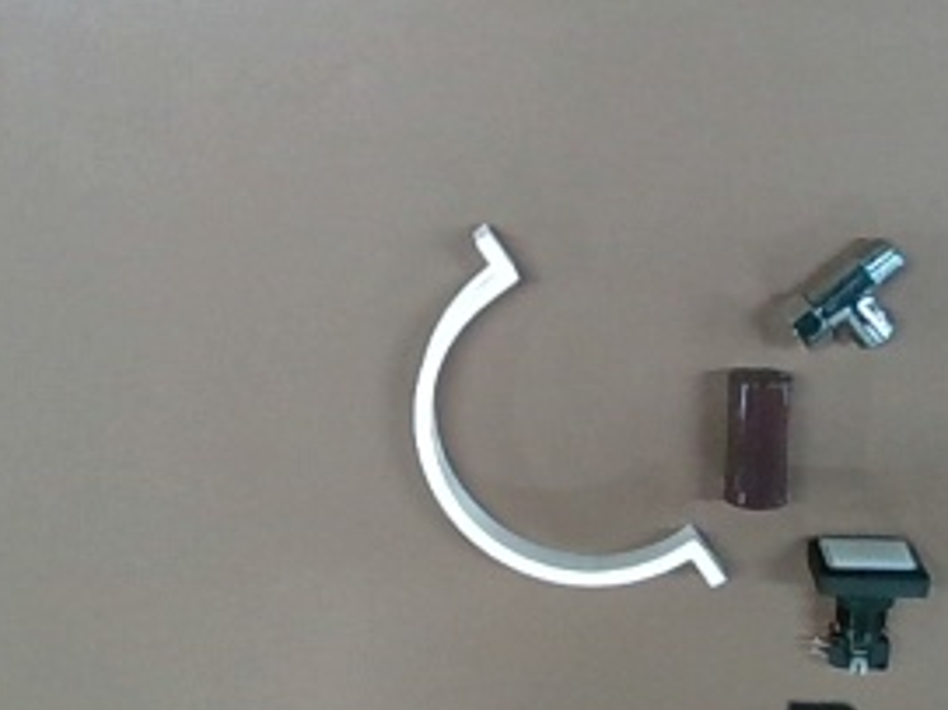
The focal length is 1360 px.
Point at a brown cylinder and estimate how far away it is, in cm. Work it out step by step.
Position in the image: (757, 417)
Opposite edges: (753, 509), (761, 369)
Span in pixels = √((761 − 753)² + (509 − 369)²) = 140 px
True span ≈ 6.5 cm
Depth = focal length × true span ÷ span in pixels = 1360 × 6.5 ÷ 140 = 63.1 cm
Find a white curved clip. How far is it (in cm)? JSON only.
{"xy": [540, 564], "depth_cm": 63.6}
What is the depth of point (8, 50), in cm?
63.2
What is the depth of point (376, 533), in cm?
66.0
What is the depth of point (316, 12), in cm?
62.2
